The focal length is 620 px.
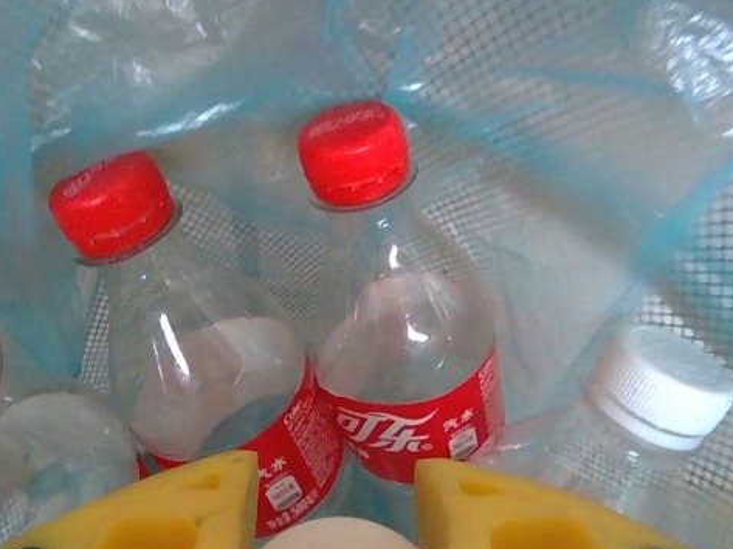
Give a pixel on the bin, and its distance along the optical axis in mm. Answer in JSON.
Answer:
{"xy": [552, 25], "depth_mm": 138}

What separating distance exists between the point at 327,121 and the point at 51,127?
69 millimetres

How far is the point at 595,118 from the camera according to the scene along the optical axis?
14.9 cm

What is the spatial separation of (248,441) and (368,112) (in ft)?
0.323

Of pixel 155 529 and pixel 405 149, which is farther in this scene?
pixel 405 149

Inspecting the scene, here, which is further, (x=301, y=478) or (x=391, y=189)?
(x=301, y=478)

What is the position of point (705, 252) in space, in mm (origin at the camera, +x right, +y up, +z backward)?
(80, 5, -151)

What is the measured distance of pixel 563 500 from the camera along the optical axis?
0.077 meters

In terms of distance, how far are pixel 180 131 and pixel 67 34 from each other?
36 millimetres

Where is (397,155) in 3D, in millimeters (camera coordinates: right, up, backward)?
(8, 31, -161)

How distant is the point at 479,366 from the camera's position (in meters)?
0.193

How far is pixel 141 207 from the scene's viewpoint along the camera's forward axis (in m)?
0.153

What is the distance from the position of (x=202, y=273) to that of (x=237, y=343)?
2.3 cm

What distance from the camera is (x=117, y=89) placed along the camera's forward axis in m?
0.137

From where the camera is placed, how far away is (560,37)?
0.139 meters

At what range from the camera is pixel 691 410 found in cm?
15.1

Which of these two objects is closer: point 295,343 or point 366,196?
point 366,196

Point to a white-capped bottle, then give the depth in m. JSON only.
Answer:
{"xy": [660, 382], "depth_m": 0.152}

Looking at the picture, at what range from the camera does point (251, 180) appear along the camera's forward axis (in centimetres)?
17.9
